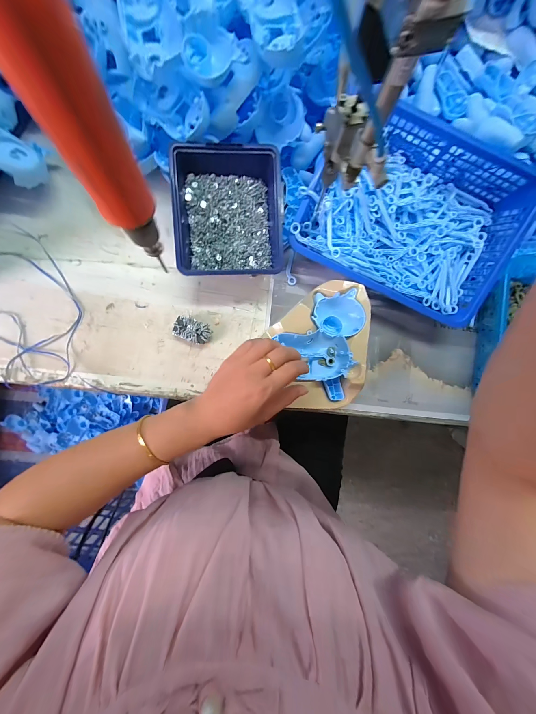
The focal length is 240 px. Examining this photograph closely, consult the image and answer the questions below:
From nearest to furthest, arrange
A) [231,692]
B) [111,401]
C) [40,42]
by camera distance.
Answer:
[40,42] → [231,692] → [111,401]

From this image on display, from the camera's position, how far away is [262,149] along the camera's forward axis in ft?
1.04

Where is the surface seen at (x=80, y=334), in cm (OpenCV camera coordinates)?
(-27.2, -3.2, 34.9)

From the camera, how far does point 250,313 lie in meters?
0.38

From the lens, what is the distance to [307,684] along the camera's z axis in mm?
136

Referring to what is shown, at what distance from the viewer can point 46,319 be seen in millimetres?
344

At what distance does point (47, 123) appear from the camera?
10.2 centimetres

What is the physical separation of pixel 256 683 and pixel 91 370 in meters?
0.37

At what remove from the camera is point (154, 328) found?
36.3 centimetres

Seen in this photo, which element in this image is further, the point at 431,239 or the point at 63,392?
the point at 63,392

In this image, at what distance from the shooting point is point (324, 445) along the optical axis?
1.740ft

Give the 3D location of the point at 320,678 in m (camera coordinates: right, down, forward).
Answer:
(0.030, 0.185, 0.138)

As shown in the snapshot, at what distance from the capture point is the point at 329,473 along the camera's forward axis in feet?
1.66

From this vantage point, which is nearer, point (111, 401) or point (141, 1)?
point (141, 1)

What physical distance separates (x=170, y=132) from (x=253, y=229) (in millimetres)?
151

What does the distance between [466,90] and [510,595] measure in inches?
24.33

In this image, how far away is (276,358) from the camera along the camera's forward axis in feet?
0.83

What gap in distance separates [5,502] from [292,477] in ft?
1.13

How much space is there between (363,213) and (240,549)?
0.42 metres

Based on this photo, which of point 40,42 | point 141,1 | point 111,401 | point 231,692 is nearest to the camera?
point 40,42

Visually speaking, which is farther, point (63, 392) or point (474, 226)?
point (63, 392)

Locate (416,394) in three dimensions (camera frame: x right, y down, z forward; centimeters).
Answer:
(24.2, 6.1, 39.3)

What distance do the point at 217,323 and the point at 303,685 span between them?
0.35 meters
